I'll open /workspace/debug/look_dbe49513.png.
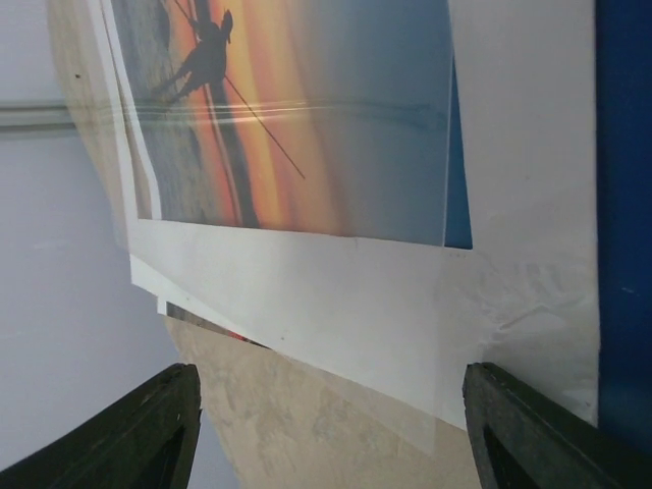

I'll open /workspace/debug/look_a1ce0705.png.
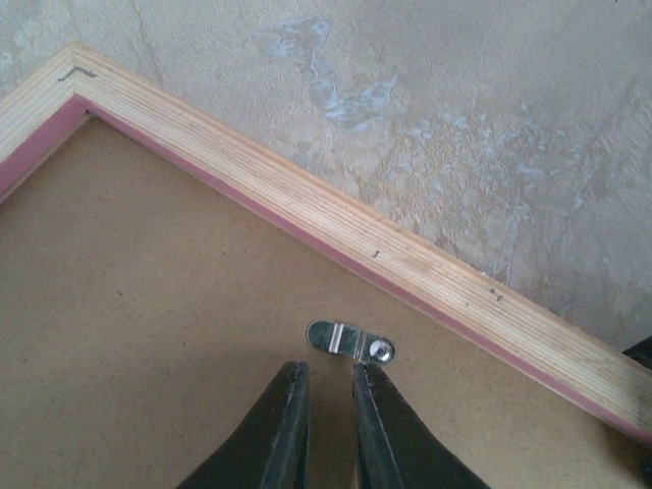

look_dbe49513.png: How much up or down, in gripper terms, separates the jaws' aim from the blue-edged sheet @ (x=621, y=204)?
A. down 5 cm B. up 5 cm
B
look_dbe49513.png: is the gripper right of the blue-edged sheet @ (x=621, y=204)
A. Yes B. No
B
